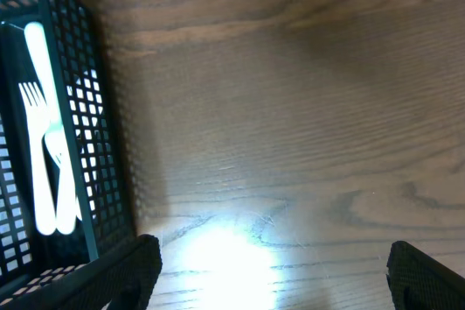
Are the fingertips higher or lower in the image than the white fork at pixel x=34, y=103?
Lower.
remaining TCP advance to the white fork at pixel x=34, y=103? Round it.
~21 centimeters.
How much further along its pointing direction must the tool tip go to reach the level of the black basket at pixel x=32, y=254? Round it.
~15 centimeters.
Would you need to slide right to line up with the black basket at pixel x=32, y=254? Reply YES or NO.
NO.
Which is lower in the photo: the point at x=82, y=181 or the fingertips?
The fingertips.
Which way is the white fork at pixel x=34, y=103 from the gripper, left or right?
Left.
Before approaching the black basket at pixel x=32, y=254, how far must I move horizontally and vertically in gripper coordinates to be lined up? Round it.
Left 25 centimeters, then down 14 centimeters.
